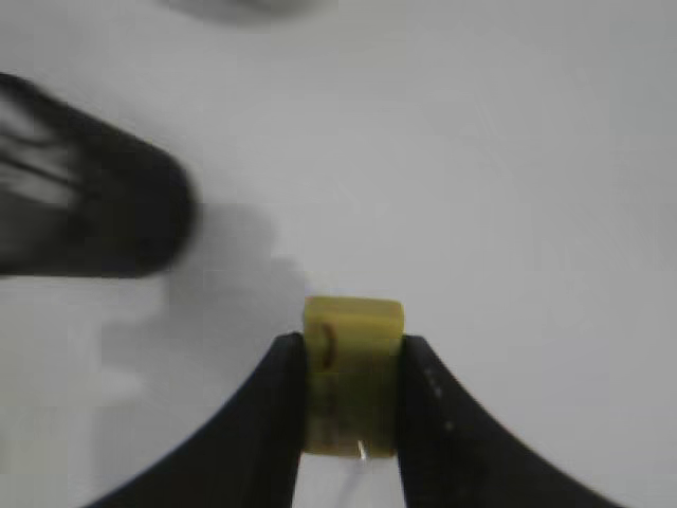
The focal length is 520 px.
The estimated depth of the small yellow eraser seen at (353, 374) from the camera is 10.6 cm.
The actual distance between the black pen holder seen at (85, 189) and the spot at pixel (63, 388) is close to 13.8 cm.
Measured from the camera, the black pen holder seen at (85, 189) is 21.9 cm away.
The photo places the spot at pixel (129, 284) at a depth of 29.1 cm.
